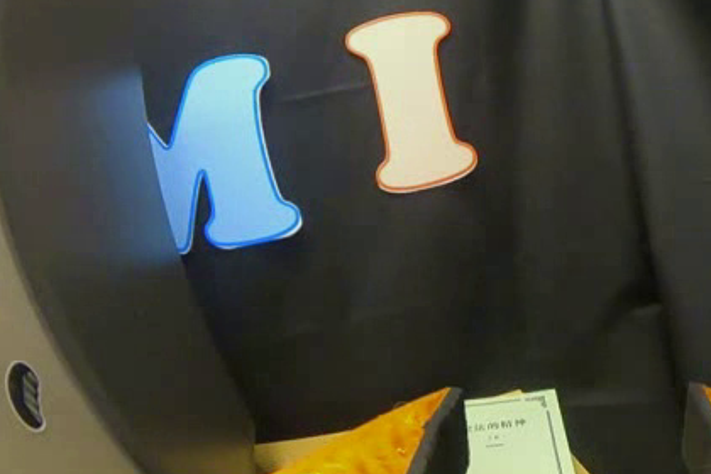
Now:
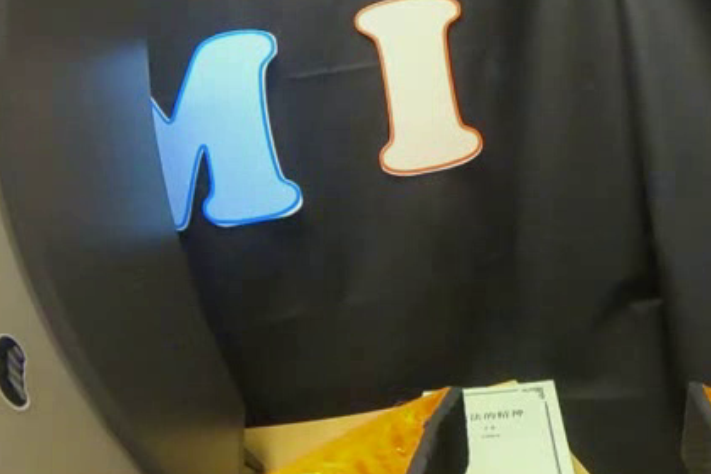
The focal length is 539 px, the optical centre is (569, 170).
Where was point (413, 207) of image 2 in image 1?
[411, 223]
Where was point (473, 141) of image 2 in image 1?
[467, 156]
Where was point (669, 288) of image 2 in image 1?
[668, 294]
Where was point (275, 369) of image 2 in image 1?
[283, 386]
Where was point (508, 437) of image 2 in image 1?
[512, 445]
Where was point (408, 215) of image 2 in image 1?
[407, 231]
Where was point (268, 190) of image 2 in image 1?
[268, 212]
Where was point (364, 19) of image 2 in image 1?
[355, 39]
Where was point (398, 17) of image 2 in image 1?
[388, 36]
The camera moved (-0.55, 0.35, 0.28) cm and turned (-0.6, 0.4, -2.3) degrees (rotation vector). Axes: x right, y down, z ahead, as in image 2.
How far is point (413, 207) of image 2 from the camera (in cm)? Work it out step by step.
Match in image 1: (411, 223)
Lens distortion: too large to triangulate
Estimated depth ≈ 31.9 cm
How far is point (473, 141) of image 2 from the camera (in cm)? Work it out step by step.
Match in image 1: (467, 156)
Lens distortion: small
Without the rotation = (467, 156) rotated by (0.6, -0.4, 2.3) degrees = (464, 146)
Disparity in x = 464 - 473 = -9 px, too small to triangulate
Estimated depth ≈ 33.1 cm
